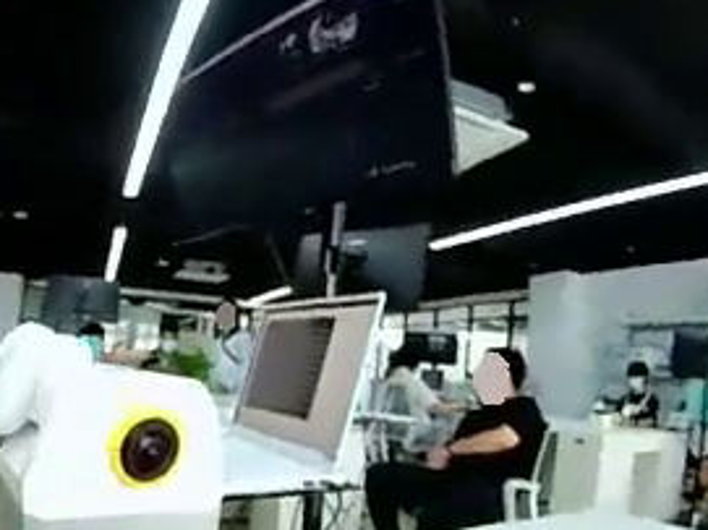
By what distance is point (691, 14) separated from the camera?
90.92 inches

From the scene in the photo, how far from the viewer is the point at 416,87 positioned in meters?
0.674

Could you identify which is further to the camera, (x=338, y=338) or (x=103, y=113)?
(x=103, y=113)

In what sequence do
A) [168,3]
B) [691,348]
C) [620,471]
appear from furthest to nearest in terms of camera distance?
[691,348] → [620,471] → [168,3]

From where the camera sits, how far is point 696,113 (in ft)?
10.199

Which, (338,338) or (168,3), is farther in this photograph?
(168,3)

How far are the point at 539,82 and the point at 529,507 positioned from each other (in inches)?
97.01

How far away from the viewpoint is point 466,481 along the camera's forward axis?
2.203 meters

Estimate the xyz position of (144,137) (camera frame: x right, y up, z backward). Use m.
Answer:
(-1.411, 0.931, -3.582)

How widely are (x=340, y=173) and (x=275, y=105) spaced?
19.2cm

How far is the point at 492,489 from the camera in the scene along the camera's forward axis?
7.042ft

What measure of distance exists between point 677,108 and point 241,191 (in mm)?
3357

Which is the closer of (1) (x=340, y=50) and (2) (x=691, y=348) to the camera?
(1) (x=340, y=50)

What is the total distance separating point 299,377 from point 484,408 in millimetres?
1890

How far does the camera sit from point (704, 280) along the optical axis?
4.634 metres

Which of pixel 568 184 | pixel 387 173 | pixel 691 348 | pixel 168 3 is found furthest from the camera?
pixel 568 184

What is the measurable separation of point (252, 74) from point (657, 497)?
12.068ft

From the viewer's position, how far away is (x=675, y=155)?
3.642 meters

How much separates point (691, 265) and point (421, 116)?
5263mm

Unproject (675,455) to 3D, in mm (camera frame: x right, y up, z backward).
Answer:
(2334, -1243, -3313)

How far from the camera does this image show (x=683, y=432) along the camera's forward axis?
3.498 meters

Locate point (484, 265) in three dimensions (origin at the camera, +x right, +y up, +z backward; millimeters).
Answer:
(1411, 27, -5909)

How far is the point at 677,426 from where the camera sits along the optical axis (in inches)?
142.78
